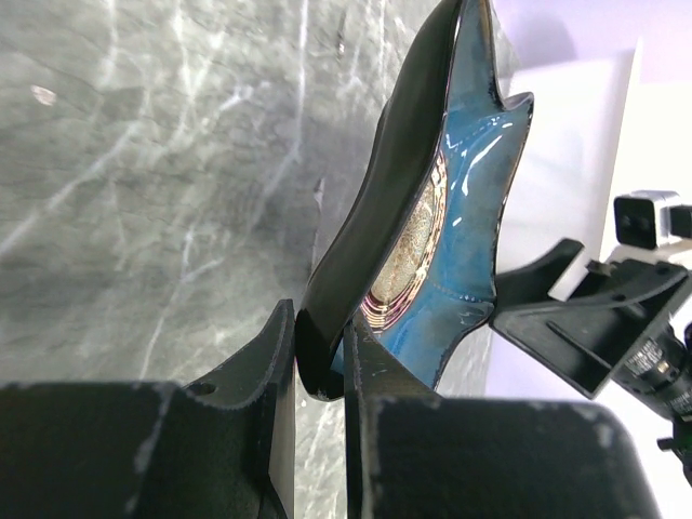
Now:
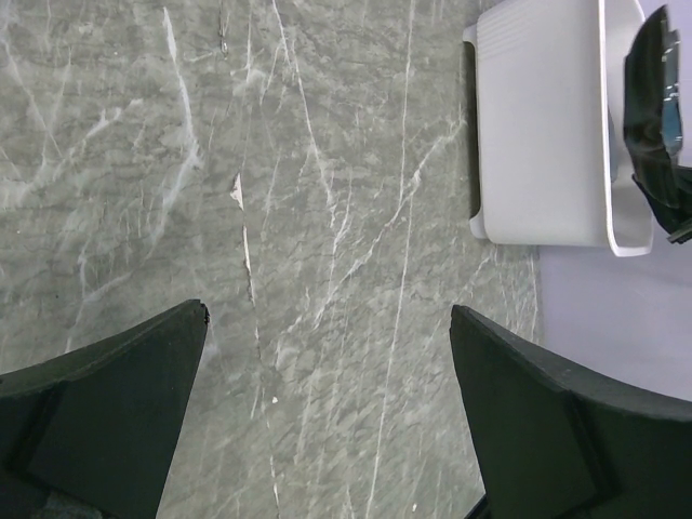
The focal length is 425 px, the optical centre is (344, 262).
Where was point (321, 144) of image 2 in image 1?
hidden
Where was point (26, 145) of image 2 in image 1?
[170, 106]
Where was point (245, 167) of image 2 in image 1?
[330, 170]
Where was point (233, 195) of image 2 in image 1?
[315, 195]
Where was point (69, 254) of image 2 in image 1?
[180, 229]
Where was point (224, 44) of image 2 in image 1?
[341, 46]
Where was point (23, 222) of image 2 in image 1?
[150, 187]
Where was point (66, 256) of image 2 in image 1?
[177, 231]
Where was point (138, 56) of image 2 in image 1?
[276, 39]
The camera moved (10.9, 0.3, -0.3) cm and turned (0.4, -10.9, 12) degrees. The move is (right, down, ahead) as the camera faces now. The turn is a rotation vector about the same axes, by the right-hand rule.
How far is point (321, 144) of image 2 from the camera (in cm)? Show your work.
Match in image 1: hidden, so can't triangulate
Depth by eye ≈ 37.0 cm
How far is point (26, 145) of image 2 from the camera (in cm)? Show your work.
Match in image 1: (170, 106)
Lens distortion: small
Without the rotation = (170, 106) rotated by (-0.4, 10.9, -12) degrees = (232, 148)
Shift in x = 232 − 26 = 206 px
Pixels from centre = 232 − 344 = -112 px
Depth = (focal length × move right − pixels from centre × move ahead) / shift = (425 × 10.9 − (-112) × (-0.3)) / 206 = (4632.5 − 33.6) / 206 = 4598.9 / 206 = 22.3 cm
